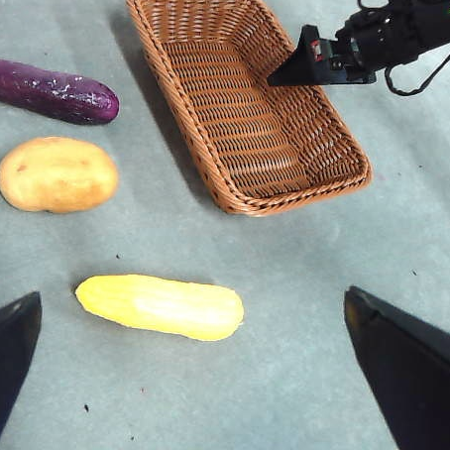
How far to go forward till I'm level with the basket near (274, 150), in inches? Answer: 15.9
What is the lateral distance, with direction, from the gripper tips to the potato near (56, 174), in inches? Answer: left: 4.3
In the end effector's frame, what displacement reaches the eggplant near (66, 97), in inches? Answer: left: 4.7, up: 1.0, forward: 12.4
I need to line up with the basket near (274, 150). How far sideways, in inches? Answer: right: 3.6
What's the remaining forward stroke to the potato near (56, 174), in inches? Answer: 8.8
